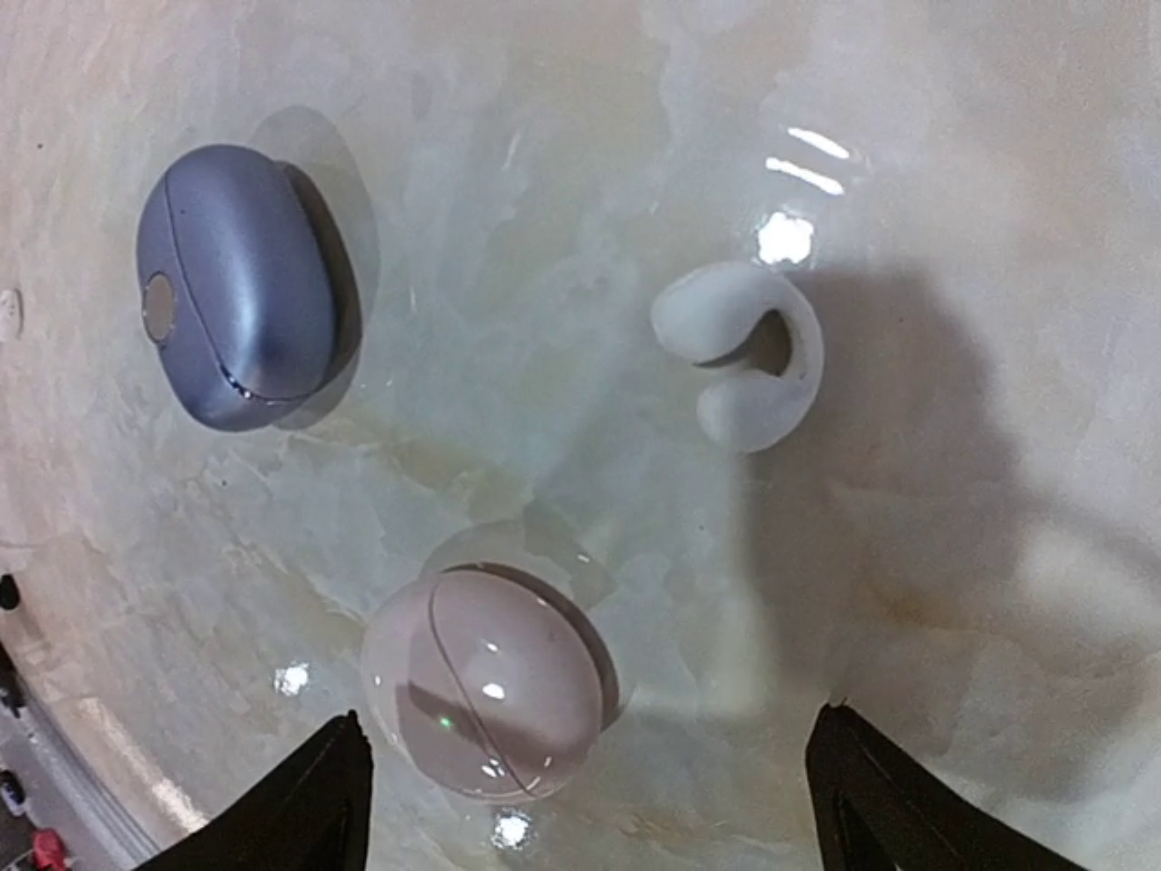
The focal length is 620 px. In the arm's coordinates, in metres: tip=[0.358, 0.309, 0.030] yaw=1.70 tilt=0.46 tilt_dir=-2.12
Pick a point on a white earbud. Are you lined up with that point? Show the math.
White earbud: at (708, 313)
Going straight down, the gripper lands at: (614, 713)
Error right in the picture: about 0.017 m
Error up in the picture: about 0.069 m
Picture right, in the arm's axes = (cos(yaw), sin(yaw)) = (cos(1.70), sin(1.70)) = (-0.129, 0.992)
Picture up, in the arm's axes = (-sin(yaw), cos(yaw)) = (-0.992, -0.129)
Move = error right * picture right + error up * picture up = 0.017 * (-0.129, 0.992) + 0.069 * (-0.992, -0.129) = (-0.071, 0.008) m
New position = tip + move = (0.358, 0.309) + (-0.071, 0.008) = (0.287, 0.317) m
Length of the move = sqrt((-0.071)^2 + 0.008^2) = 0.071 m
Lined up (within 0.02 m)? 0.071 >= 0.02, so no
